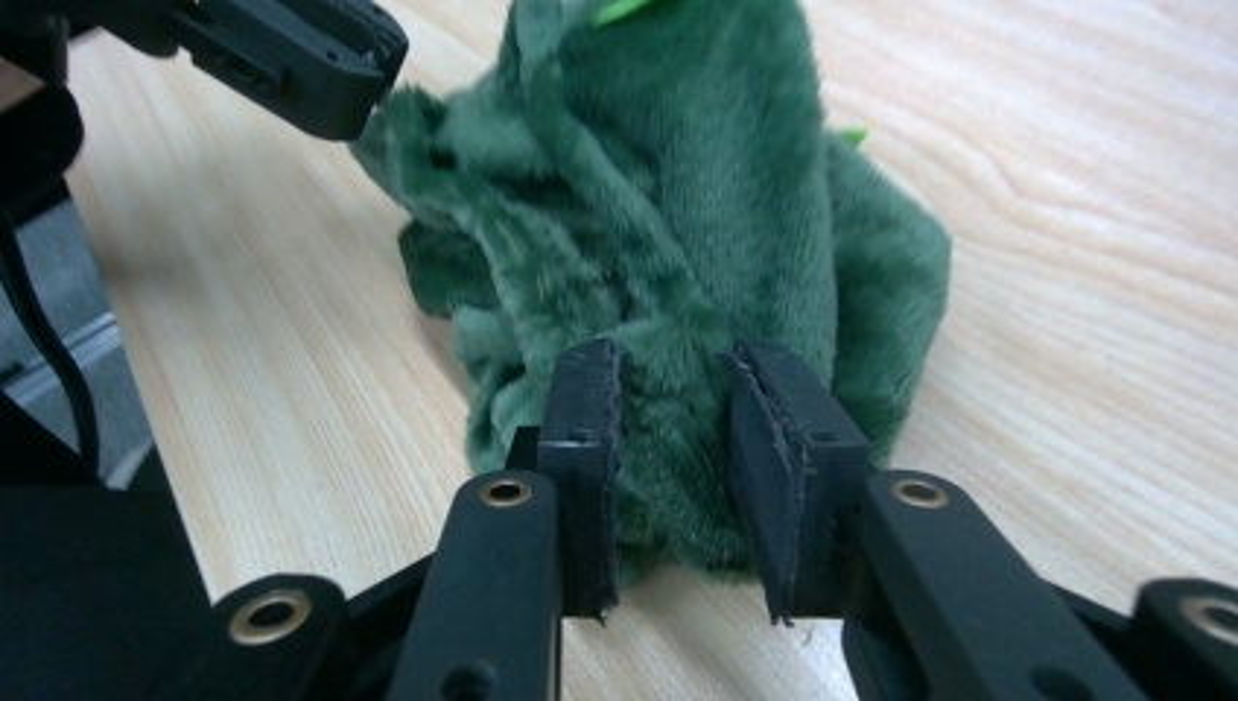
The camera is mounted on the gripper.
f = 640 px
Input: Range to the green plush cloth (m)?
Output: 0.127m
